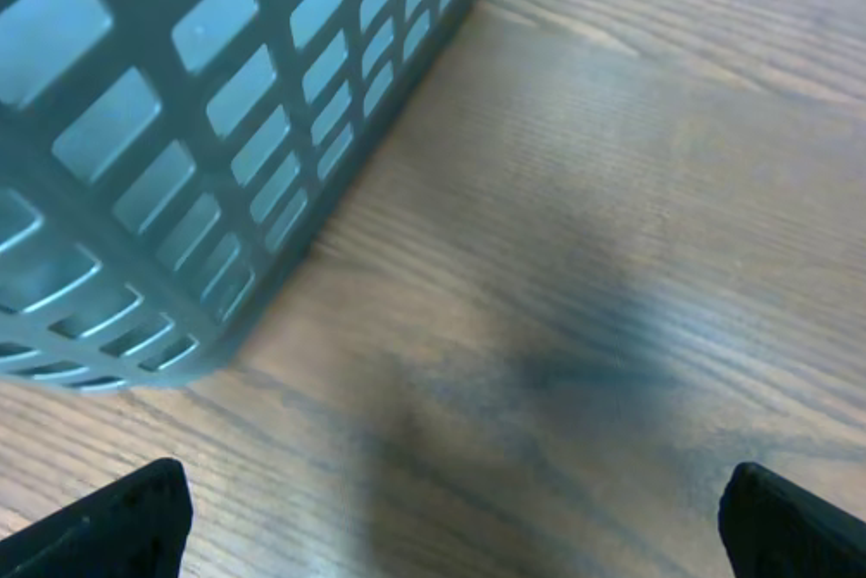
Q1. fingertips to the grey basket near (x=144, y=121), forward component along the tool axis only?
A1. 2.3 inches.

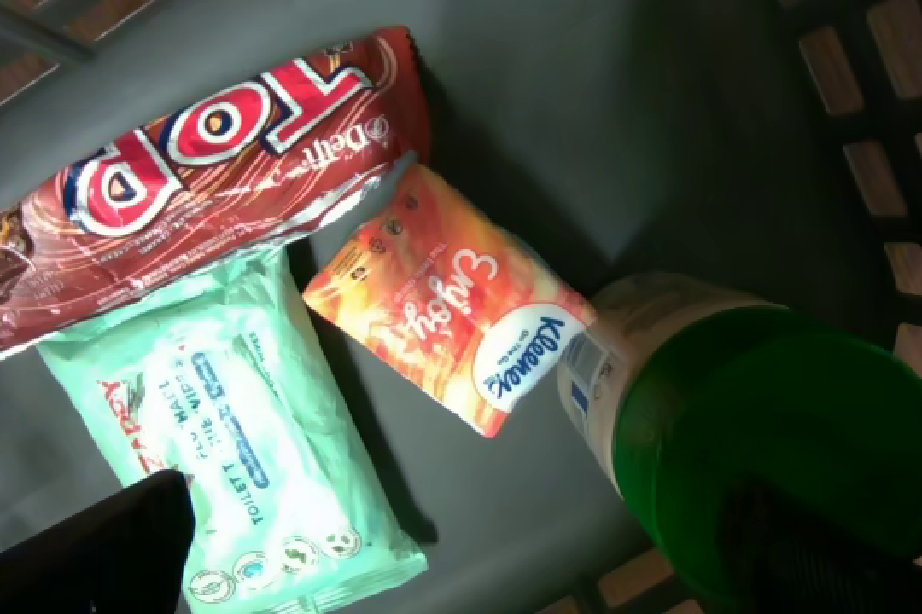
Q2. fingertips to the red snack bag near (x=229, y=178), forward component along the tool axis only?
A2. 3.2 inches.

